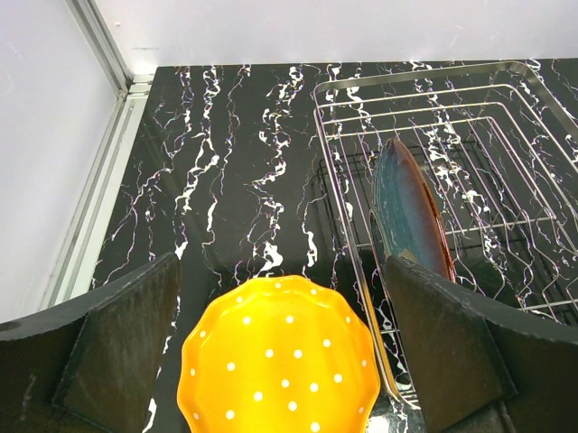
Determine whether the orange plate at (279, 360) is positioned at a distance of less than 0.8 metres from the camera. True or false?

true

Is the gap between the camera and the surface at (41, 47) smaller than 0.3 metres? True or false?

false

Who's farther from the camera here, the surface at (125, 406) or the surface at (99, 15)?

The surface at (99, 15) is the more distant one.

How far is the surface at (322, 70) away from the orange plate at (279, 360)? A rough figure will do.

0.53 metres or so.

